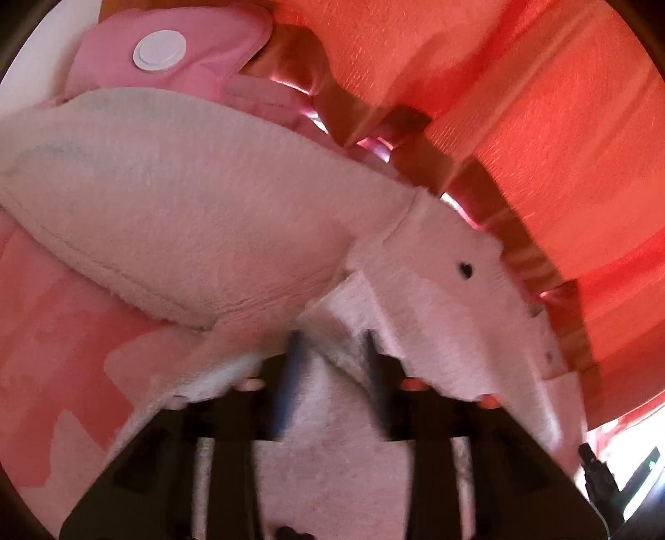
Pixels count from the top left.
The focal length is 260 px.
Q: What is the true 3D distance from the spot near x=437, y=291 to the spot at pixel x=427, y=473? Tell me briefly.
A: Around 6.1 inches.
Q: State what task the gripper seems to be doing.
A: Picking up or arranging clothing
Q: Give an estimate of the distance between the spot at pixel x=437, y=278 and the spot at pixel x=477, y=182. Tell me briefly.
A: I'd say 5.6 inches.
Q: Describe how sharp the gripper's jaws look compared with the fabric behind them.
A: The jaws are blurry, while the fabric behind them is somewhat clearer.
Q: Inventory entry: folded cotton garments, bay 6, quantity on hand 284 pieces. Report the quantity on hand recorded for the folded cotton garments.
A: The recorded quantity on hand is 284 pieces.
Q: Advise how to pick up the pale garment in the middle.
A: Pinch a raised fold gently
